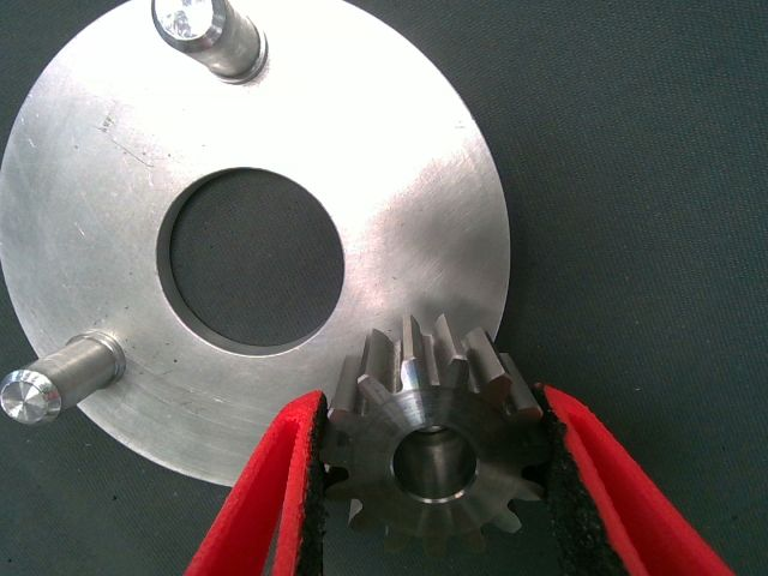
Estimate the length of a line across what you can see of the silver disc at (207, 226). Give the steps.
Real size ~ 13.0 cm
Edges: (26, 331), (450, 87)
Apparent size = sqrt((450 - 26)**2 + (331 - 87)**2) = 489 px
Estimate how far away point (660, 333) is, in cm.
13.1
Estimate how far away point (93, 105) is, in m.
0.11
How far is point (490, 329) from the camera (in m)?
0.12
